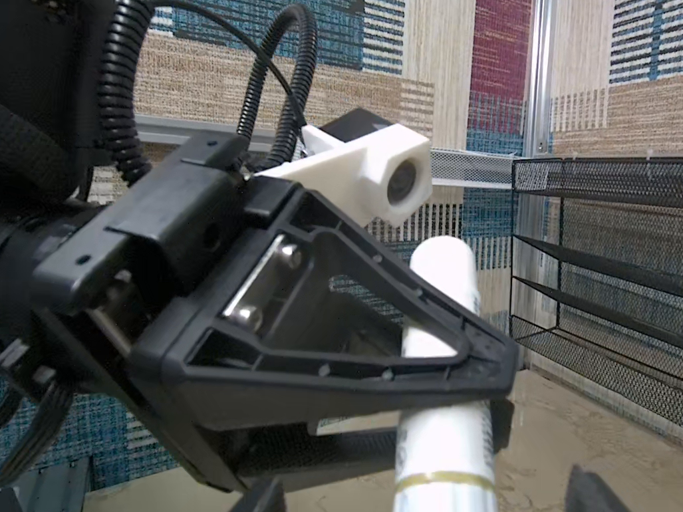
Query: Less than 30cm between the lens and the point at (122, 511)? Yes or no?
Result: No
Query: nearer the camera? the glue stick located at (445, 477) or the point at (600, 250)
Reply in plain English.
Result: Checking the glue stick located at (445, 477) against the point at (600, 250), the one with less depth is the glue stick located at (445, 477).
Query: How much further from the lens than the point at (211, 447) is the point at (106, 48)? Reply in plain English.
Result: Relative to the point at (211, 447), the point at (106, 48) is further back by 3.7cm.
